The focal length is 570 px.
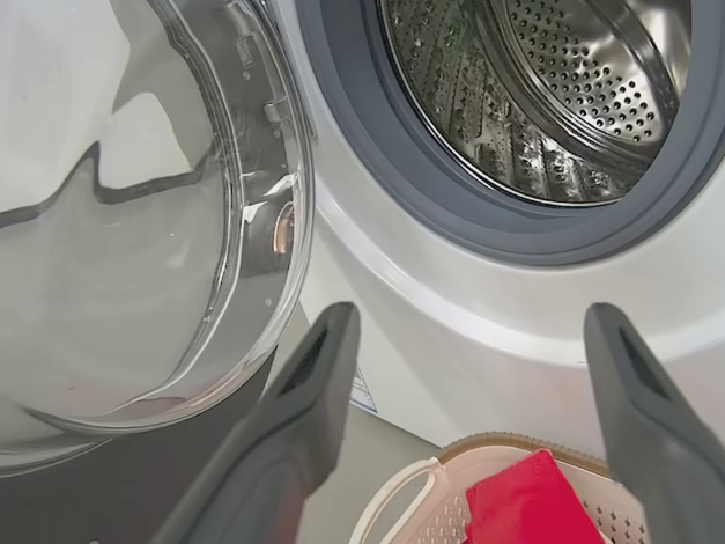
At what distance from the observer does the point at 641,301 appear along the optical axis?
0.365m

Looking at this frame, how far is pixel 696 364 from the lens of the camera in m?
0.338

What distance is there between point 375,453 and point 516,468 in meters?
0.277

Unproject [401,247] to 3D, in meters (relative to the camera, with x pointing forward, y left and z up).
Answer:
(0.523, -0.036, 0.023)

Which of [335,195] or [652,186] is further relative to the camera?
[335,195]

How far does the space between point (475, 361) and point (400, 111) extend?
0.778 ft

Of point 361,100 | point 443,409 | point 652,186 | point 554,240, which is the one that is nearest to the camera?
point 652,186

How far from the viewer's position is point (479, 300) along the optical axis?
48.4cm

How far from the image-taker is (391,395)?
26.22 inches

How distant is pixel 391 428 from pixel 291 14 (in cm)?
50.1

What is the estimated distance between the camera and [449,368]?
54.6 centimetres

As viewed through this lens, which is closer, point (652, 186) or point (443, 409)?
point (652, 186)

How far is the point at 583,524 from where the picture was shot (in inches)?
15.83

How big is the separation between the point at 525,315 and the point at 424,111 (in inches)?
8.32

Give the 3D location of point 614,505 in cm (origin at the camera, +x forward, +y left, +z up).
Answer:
(43.1, -19.7, -18.5)

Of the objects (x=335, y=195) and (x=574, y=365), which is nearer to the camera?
(x=574, y=365)

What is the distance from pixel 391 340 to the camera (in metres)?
0.595

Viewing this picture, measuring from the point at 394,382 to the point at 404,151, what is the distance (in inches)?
10.71

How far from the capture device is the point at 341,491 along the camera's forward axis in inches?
26.80

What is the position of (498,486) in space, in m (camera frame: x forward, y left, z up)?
(0.473, -0.114, -0.180)

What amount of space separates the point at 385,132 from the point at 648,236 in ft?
0.798

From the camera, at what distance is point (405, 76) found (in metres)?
0.508

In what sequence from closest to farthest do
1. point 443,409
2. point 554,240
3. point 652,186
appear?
point 652,186 < point 554,240 < point 443,409
